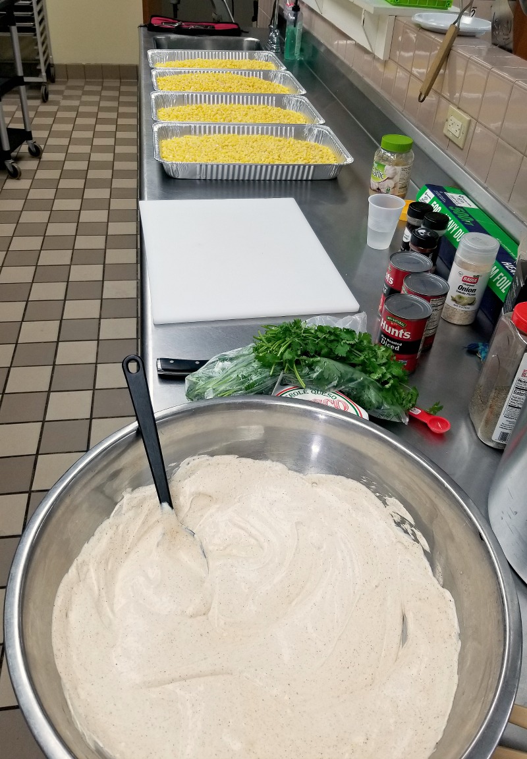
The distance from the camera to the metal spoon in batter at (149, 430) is 1005 mm.
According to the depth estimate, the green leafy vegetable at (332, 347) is 1199 mm from the camera.
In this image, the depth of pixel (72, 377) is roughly 2456 mm.
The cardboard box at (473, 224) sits 1519 mm from the camera.
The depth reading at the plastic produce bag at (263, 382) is 1198 mm.
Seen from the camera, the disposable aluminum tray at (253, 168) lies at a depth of 1932 mm.
